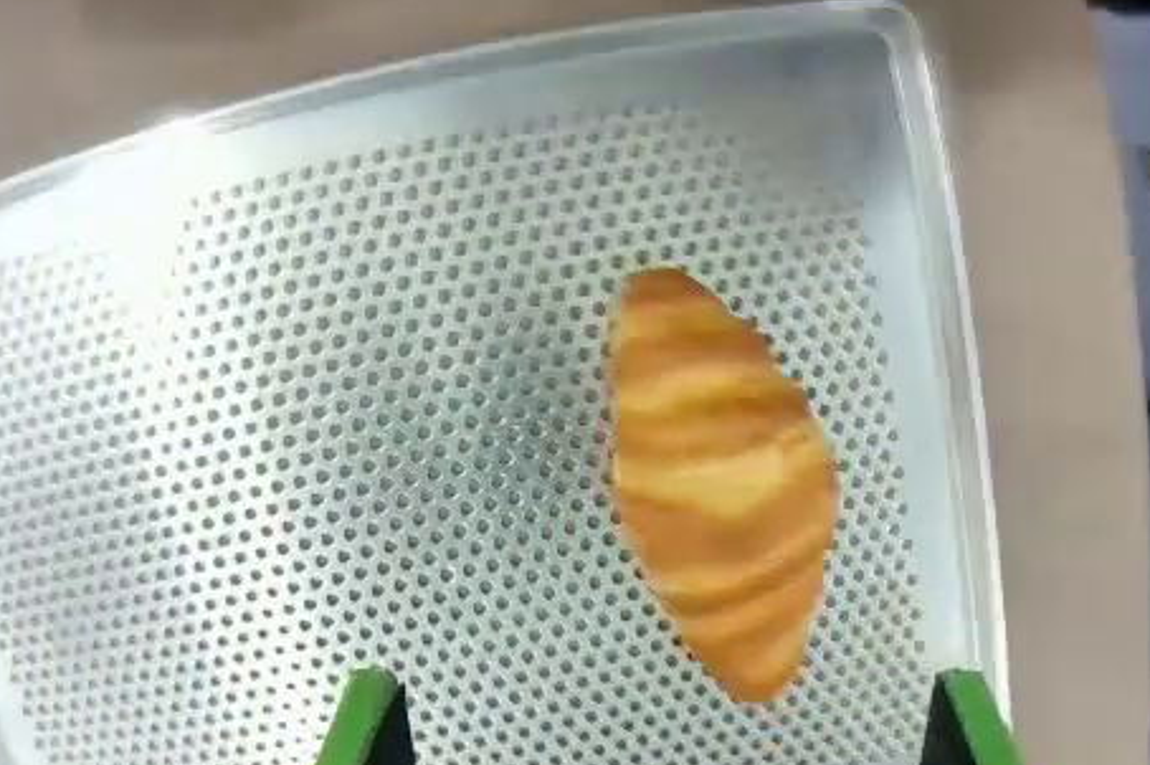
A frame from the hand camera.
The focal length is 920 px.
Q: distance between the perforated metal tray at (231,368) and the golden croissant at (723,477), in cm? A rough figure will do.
That's roughly 16 centimetres.
